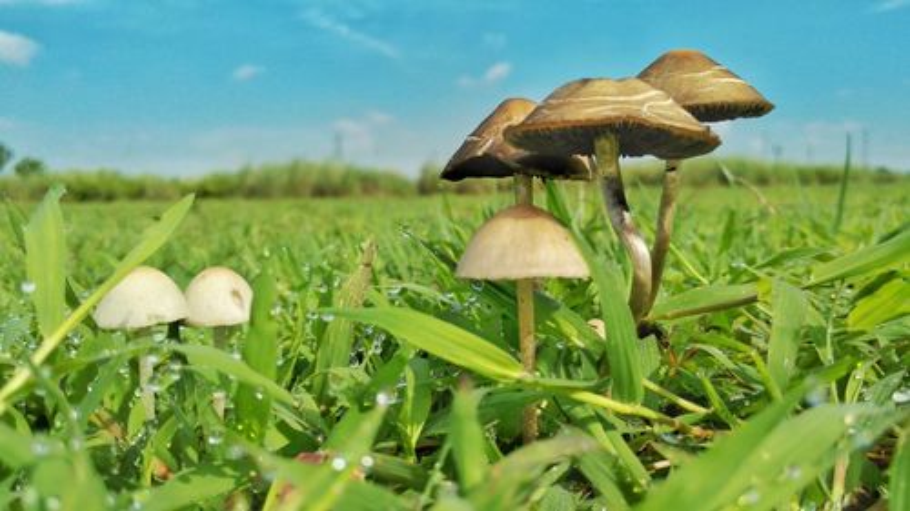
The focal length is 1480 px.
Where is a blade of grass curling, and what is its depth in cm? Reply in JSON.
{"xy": [612, 315], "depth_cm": 27.1}
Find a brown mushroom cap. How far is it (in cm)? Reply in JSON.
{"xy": [612, 117], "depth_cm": 27.3}
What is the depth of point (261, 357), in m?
0.27
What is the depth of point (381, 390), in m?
0.28
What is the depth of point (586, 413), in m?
0.28
